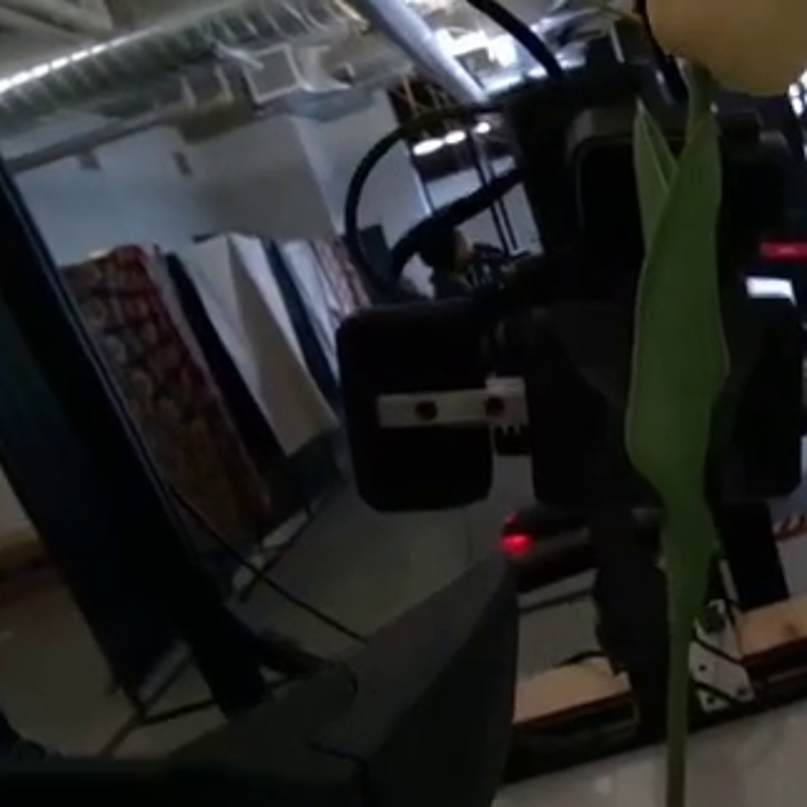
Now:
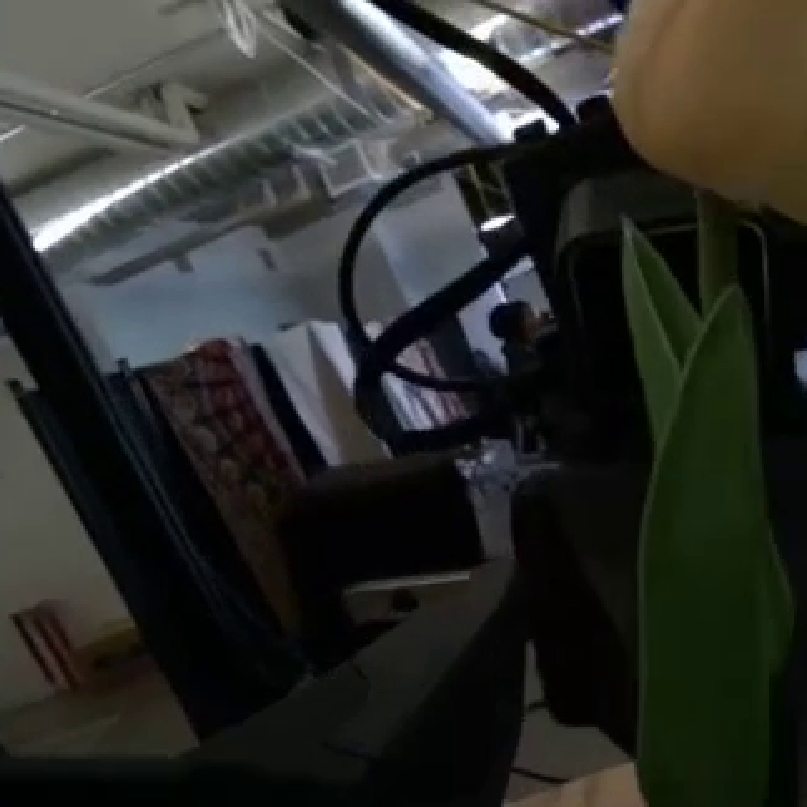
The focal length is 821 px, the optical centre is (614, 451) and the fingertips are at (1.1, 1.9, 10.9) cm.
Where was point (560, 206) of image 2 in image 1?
[565, 131]
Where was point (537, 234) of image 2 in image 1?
[535, 159]
